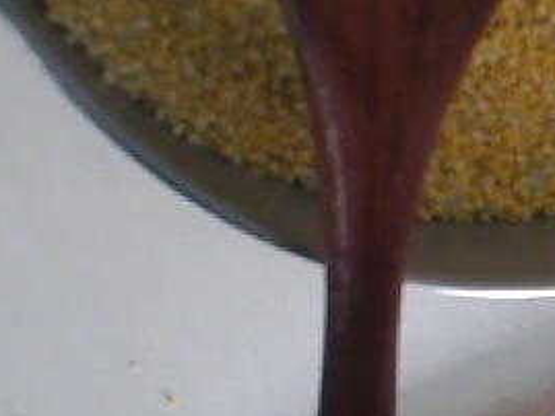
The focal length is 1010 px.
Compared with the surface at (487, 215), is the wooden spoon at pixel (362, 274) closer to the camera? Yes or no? Yes
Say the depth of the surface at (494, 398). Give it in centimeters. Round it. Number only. 24
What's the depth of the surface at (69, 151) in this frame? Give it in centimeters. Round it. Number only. 18
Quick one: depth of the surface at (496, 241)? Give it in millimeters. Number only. 127
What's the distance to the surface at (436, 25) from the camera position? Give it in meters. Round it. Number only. 0.10
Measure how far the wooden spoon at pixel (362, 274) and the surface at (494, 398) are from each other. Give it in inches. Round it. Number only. 6
